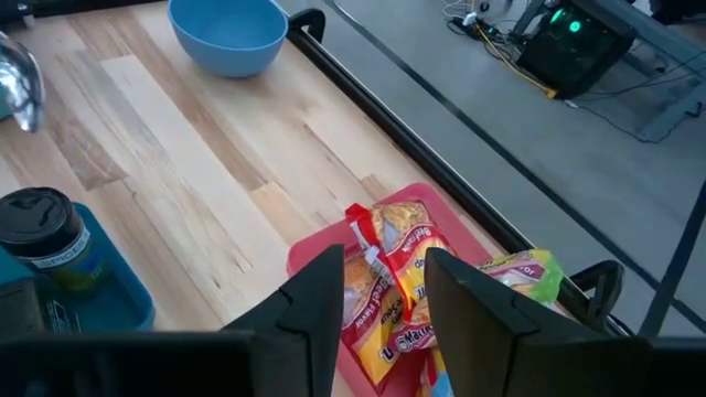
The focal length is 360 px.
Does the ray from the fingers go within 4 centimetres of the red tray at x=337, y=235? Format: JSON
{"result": false}
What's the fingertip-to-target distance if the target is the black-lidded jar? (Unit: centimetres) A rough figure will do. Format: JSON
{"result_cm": 24}
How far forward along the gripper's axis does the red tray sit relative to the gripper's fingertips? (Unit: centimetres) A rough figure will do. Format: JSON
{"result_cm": 21}
